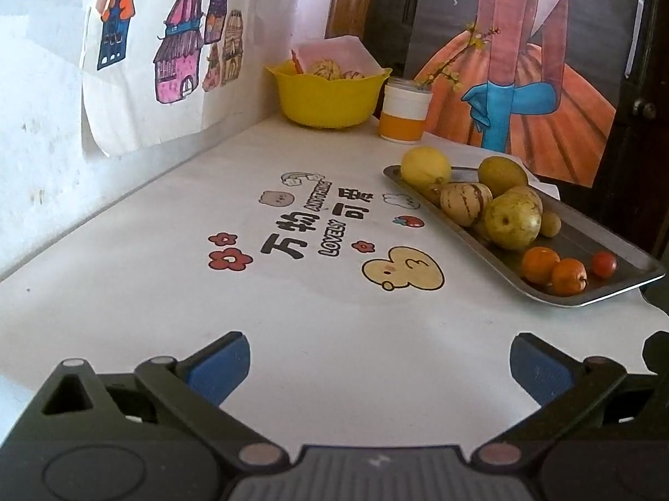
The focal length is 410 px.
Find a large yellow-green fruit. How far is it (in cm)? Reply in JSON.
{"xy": [424, 164], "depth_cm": 43.5}
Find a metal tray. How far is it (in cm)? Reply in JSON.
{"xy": [580, 238], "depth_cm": 41.1}
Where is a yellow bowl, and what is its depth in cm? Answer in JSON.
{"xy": [314, 102], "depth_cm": 62.0}
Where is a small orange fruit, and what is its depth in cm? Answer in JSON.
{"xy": [567, 276], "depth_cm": 28.3}
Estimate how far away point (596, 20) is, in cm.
85.7
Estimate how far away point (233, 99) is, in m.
0.520
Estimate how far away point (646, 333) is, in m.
0.268
